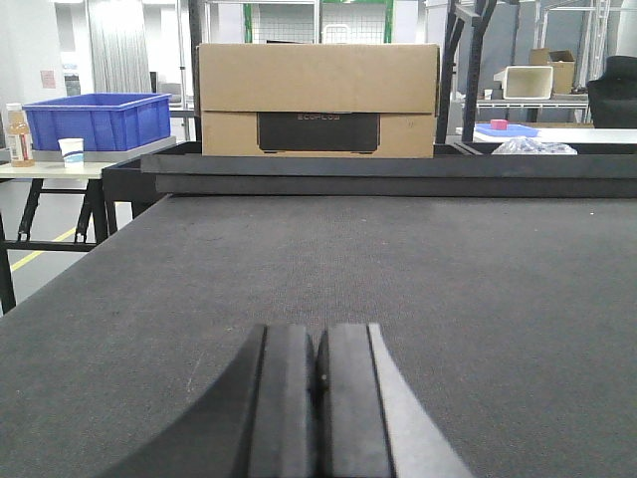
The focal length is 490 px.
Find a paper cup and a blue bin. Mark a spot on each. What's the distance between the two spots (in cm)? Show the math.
Paper cup: pixel (70, 149), depth: about 140.2 cm
Blue bin: pixel (98, 119), depth: about 146.0 cm
Difference in the image plane: about 11.0 cm
Depth difference = 146.0 - 140.2 = 5.8 cm
Straight-line distance = sqrt(difference in the image plane^2 + depth difference^2) = sqrt(11.0^2 + 5.8^2) = 12.4 cm
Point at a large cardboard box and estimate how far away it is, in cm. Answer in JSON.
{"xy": [318, 100], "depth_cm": 92.7}
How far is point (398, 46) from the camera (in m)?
0.91
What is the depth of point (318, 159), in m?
0.93
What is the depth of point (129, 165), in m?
1.38
